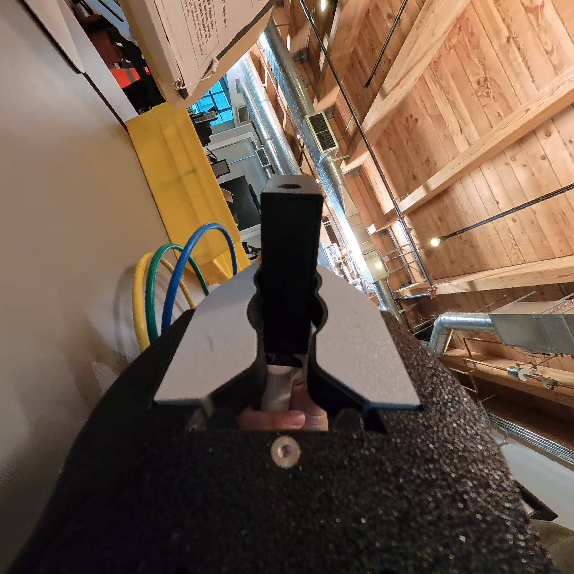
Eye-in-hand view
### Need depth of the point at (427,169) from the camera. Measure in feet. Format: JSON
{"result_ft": 10.5}

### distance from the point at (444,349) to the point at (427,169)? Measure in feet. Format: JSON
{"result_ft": 7.8}

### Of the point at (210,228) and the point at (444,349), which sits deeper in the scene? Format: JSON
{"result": "point at (444,349)"}

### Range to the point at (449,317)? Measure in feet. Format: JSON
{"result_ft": 9.1}

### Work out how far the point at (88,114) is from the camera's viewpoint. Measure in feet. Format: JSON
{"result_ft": 0.9}

